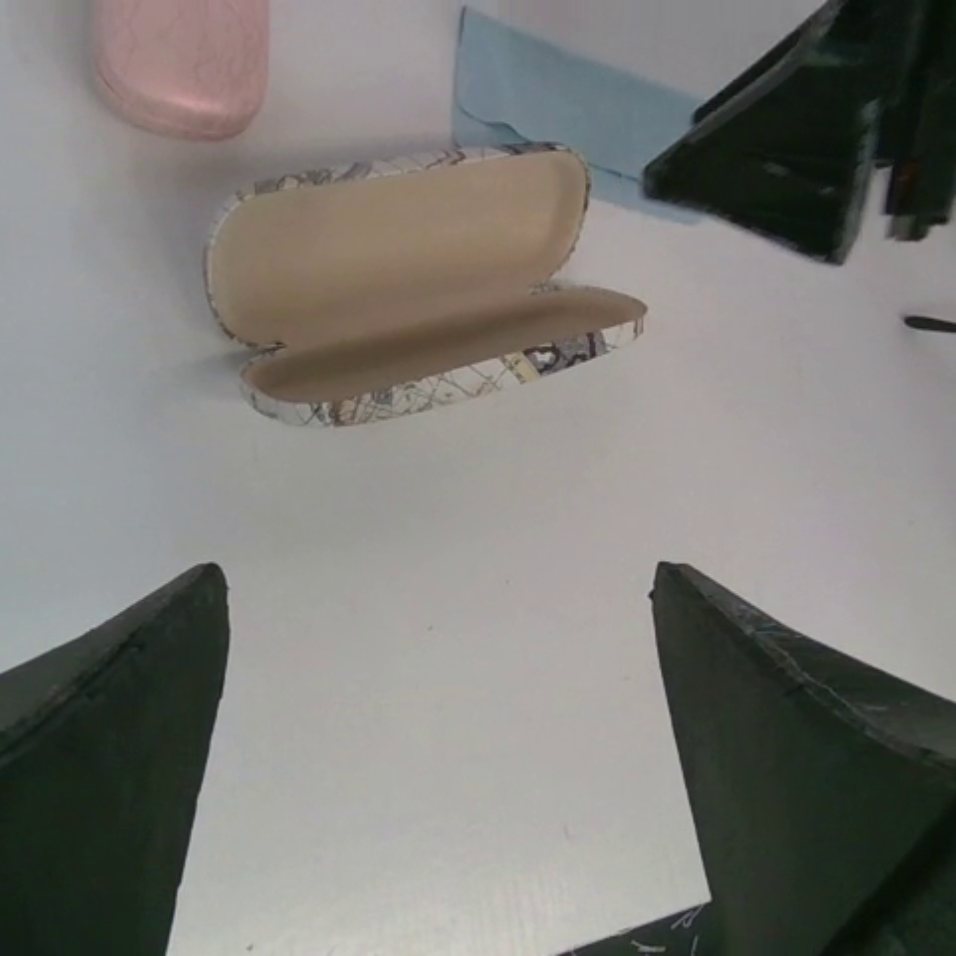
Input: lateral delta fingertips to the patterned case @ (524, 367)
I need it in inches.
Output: 1.1 inches right or so.
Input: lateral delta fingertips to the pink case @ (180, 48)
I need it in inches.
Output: 3.6 inches left or so.
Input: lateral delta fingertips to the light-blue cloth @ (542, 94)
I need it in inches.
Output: 1.8 inches right or so.
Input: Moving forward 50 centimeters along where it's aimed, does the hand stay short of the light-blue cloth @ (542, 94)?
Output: no
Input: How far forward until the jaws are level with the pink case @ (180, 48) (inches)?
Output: Estimated 8.7 inches.
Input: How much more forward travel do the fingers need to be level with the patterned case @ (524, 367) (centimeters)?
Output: Approximately 13.9 centimeters.
